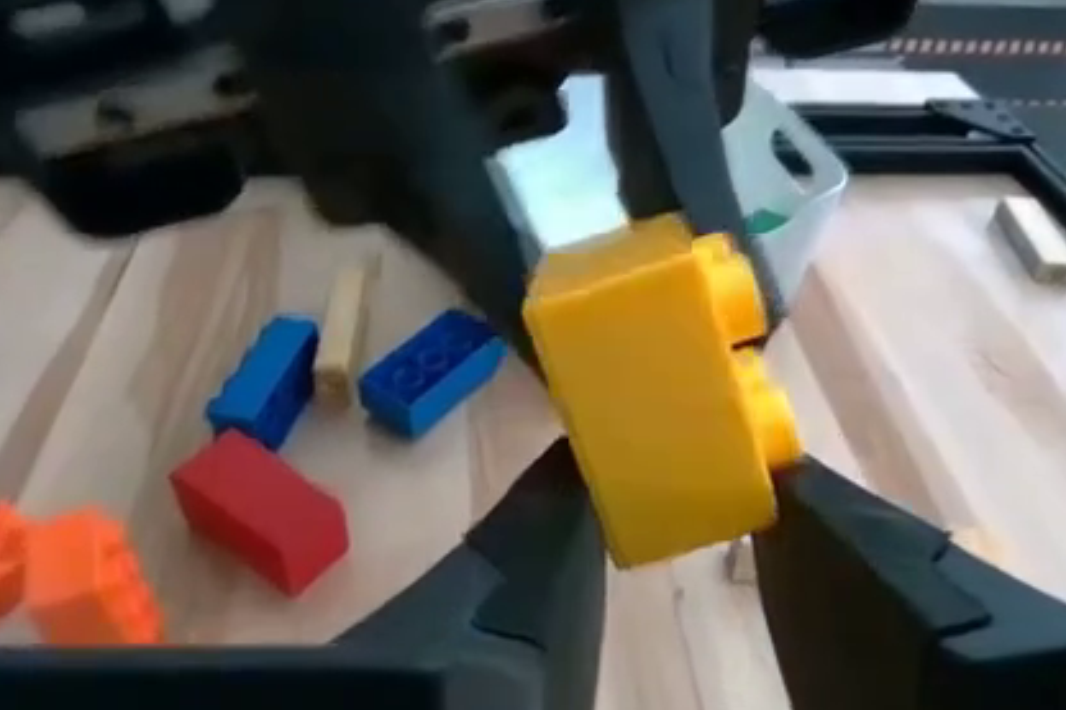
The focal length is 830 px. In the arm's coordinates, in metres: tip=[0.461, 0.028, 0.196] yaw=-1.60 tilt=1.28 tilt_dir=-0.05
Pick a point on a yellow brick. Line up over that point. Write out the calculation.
Yellow brick: pixel (644, 298)
Spot straight below the gripper: (685, 471)
Offset right in the image ≈ -0.009 m
Offset up in the image ≈ -0.006 m, after correcting for the viewing angle (in raw pixels, the point is above the landing spot)
Image right, in the arm's axes = (cos(yaw), sin(yaw)) = (cos(-1.60), sin(-1.60)) = (-0.029, -1.000)
Image up, in the arm's axes = (-sin(yaw), cos(yaw)) = (1.000, -0.029)
Move = offset right × image right + offset up × image up = -0.009 × (-0.029, -1.000) + (-0.006) × (1.000, -0.029) = (-0.006, 0.009) m
Target = tip + move = (0.461, 0.028) + (-0.006, 0.009) = (0.455, 0.037) m
Length of the move = √((-0.006)² + 0.009²) = 0.011 m
Lined up to begin with (within 0.02 m)? 0.011 < 0.02, so yes
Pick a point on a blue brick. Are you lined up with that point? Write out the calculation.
Blue brick: pixel (439, 367)
Spot straight below the gripper: (685, 471)
Offset right in the image ≈ -0.074 m
Offset up in the image ≈ 0.209 m
Image right, in the arm's axes = (cos(yaw), sin(yaw)) = (cos(-1.60), sin(-1.60)) = (-0.029, -1.000)
Image up, in the arm's axes = (-sin(yaw), cos(yaw)) = (1.000, -0.029)
Move = offset right × image right + offset up × image up = -0.074 × (-0.029, -1.000) + 0.209 × (1.000, -0.029) = (0.211, 0.068) m
Target = tip + move = (0.461, 0.028) + (0.211, 0.068) = (0.672, 0.096) m
Length of the move = √(0.211² + 0.068²) = 0.222 m
Lined up (within 0.02 m)? 0.222 ≥ 0.02, so no
